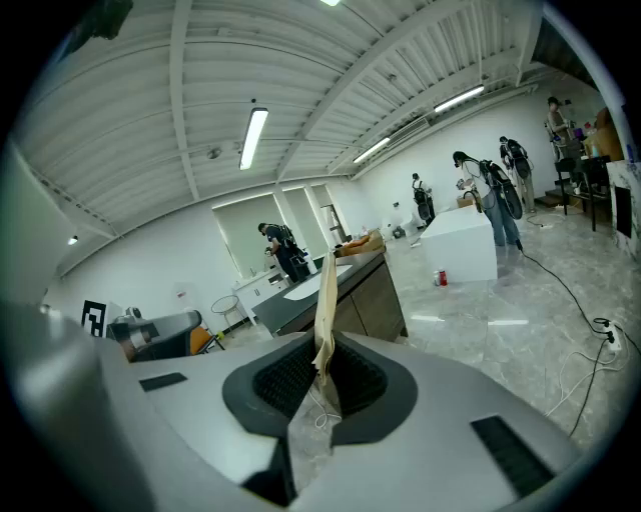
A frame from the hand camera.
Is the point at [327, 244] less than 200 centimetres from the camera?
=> no
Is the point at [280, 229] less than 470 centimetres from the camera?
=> yes
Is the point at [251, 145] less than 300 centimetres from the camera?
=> yes
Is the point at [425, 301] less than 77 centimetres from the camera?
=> no
